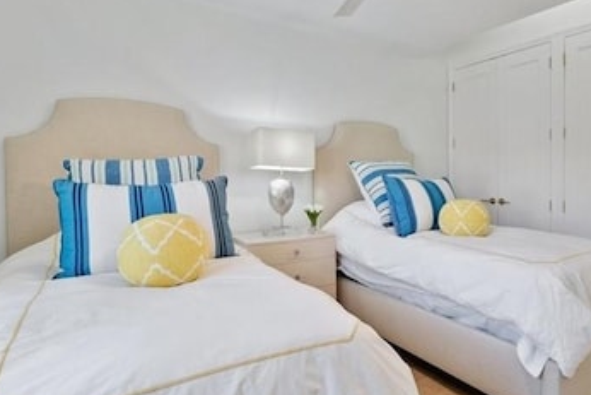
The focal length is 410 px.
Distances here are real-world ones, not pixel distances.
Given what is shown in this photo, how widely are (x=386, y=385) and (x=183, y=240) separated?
2.86 feet

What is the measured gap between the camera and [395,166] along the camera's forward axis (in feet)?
10.0

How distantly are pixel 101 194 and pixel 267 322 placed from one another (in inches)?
41.5

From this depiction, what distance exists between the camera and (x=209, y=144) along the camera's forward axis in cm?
280

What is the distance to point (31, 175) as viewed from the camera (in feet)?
7.87

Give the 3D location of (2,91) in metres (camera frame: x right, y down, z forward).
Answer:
(-1.49, -0.57, 2.39)

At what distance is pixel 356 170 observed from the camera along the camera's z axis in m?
3.02

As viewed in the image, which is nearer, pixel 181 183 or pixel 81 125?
pixel 181 183

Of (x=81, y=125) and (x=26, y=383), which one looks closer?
(x=26, y=383)

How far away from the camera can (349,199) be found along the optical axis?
327 cm

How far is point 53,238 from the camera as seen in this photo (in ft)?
7.47

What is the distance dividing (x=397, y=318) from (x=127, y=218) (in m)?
1.50

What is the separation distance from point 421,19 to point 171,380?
9.69ft

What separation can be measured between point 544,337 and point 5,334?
5.59ft

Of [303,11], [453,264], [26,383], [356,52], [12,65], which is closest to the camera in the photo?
[26,383]

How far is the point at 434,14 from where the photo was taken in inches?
112

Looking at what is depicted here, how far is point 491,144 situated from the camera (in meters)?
3.39

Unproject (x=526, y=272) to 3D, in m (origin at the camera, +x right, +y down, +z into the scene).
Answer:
(0.99, 0.32, 1.60)

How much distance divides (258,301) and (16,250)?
5.75ft

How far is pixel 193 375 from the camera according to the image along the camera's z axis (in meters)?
0.90

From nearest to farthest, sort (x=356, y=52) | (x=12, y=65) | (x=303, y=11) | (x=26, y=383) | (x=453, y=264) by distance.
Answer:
(x=26, y=383)
(x=453, y=264)
(x=12, y=65)
(x=303, y=11)
(x=356, y=52)

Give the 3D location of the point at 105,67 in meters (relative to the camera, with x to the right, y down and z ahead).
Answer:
(-1.08, -0.78, 2.58)

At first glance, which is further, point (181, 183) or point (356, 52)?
point (356, 52)
